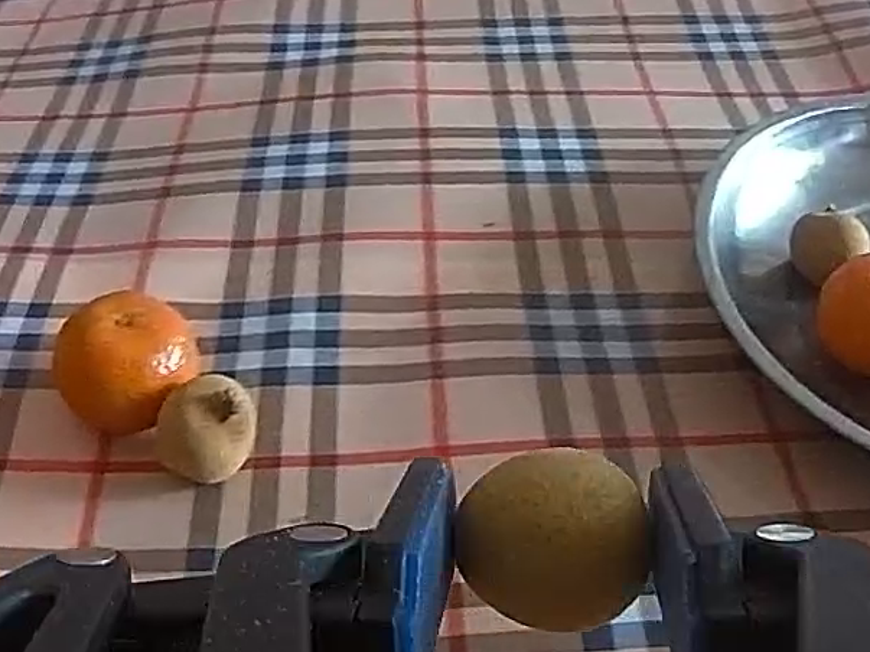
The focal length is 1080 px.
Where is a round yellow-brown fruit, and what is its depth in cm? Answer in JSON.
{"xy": [548, 527], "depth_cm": 13.3}
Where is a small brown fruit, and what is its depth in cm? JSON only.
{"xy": [207, 421], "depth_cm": 27.2}
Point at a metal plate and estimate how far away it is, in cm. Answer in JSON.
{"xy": [746, 191], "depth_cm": 38.2}
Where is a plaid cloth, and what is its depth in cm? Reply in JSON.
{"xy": [186, 67], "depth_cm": 46.4}
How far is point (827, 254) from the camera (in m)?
0.36
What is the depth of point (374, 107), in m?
0.44
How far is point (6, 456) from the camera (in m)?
0.28
